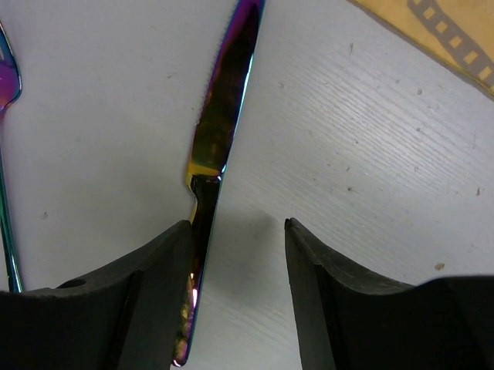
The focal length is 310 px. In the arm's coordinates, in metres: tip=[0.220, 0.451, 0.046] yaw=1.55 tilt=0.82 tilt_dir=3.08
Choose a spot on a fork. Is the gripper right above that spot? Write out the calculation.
Fork: pixel (11, 86)
Where the gripper would land: (237, 221)
Offset right in the picture: about -0.111 m
Offset up in the picture: about 0.070 m
Picture right, in the arm's axes = (cos(yaw), sin(yaw)) = (cos(1.55), sin(1.55)) = (0.021, 1.000)
Picture up, in the arm's axes = (-sin(yaw), cos(yaw)) = (-1.000, 0.021)
Move = offset right * picture right + offset up * picture up = -0.111 * (0.021, 1.000) + 0.070 * (-1.000, 0.021) = (-0.072, -0.110) m
Target = tip + move = (0.220, 0.451) + (-0.072, -0.110) = (0.148, 0.341) m
Length of the move = sqrt((-0.072)^2 + (-0.110)^2) = 0.131 m
Lined up (within 0.02 m)? 0.131 >= 0.02, so no
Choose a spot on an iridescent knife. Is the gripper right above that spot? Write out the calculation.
Iridescent knife: pixel (218, 121)
Where the gripper would land: (237, 221)
Offset right in the picture: about -0.009 m
Offset up in the picture: about 0.052 m
Picture right, in the arm's axes = (cos(yaw), sin(yaw)) = (cos(1.55), sin(1.55)) = (0.021, 1.000)
Picture up, in the arm's axes = (-sin(yaw), cos(yaw)) = (-1.000, 0.021)
Move = offset right * picture right + offset up * picture up = -0.009 * (0.021, 1.000) + 0.052 * (-1.000, 0.021) = (-0.052, -0.008) m
Target = tip + move = (0.220, 0.451) + (-0.052, -0.008) = (0.168, 0.443) m
Length of the move = sqrt((-0.052)^2 + (-0.008)^2) = 0.053 m
Lined up (within 0.02 m)? 0.053 >= 0.02, so no
